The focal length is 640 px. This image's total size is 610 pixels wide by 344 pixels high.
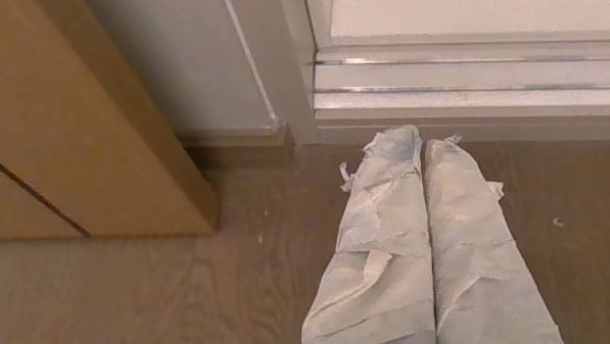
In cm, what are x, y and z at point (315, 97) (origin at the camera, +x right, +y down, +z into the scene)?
(1.5, -9.2, 79.4)

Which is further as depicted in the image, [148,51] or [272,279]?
[272,279]

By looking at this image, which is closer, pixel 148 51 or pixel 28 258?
pixel 148 51

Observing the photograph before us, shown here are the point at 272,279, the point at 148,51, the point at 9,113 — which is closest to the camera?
the point at 9,113

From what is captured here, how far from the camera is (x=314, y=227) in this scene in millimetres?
788

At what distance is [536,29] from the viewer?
2.572ft

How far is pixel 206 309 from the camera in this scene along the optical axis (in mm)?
763

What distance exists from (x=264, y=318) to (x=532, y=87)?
422 mm

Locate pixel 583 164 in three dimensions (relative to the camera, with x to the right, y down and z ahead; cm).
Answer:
(34.9, -1.0, 77.3)

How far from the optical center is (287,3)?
62.6 cm

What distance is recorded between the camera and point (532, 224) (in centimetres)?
74.8

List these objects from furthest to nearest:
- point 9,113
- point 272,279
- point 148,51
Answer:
point 272,279 → point 148,51 → point 9,113

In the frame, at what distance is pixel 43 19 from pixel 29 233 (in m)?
0.445

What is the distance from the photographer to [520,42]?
783 millimetres

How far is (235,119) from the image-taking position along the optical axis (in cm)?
76.8

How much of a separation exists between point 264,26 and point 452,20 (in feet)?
0.981

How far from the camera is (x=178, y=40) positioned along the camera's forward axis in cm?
63.2

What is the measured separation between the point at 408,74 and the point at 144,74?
1.033 ft

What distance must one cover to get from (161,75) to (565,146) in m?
0.498

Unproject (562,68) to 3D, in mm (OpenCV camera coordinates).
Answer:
(316, -127, 759)

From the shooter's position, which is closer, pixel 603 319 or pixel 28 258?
pixel 603 319

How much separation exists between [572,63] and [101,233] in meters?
0.613

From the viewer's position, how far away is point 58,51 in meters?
0.456
